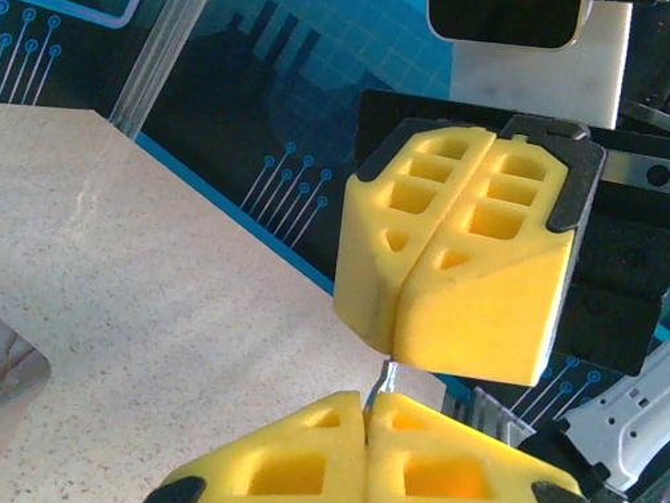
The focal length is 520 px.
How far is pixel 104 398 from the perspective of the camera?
15.99 inches

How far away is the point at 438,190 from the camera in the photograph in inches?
4.29

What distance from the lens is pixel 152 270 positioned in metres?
0.579

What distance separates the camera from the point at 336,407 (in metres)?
0.085

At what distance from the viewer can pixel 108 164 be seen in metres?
0.726

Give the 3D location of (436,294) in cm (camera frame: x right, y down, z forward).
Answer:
(1.7, 0.7, 8.7)

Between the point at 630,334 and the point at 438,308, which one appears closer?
the point at 438,308

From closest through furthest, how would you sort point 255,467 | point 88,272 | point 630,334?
point 255,467
point 630,334
point 88,272

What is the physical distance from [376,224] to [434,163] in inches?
1.07

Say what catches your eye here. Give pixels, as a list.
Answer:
- thin dark metal key [383, 381]

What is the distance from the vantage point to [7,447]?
30.6 centimetres

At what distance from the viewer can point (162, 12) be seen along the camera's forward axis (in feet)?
2.703

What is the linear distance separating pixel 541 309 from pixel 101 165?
2.365ft

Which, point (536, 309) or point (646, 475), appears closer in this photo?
point (536, 309)

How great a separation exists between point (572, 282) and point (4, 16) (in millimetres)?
731

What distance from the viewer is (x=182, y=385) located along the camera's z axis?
1.520 ft

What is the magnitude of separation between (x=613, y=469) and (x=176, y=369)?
38.3 centimetres

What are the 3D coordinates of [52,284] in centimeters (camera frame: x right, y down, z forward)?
(-25.3, 2.9, 47.5)
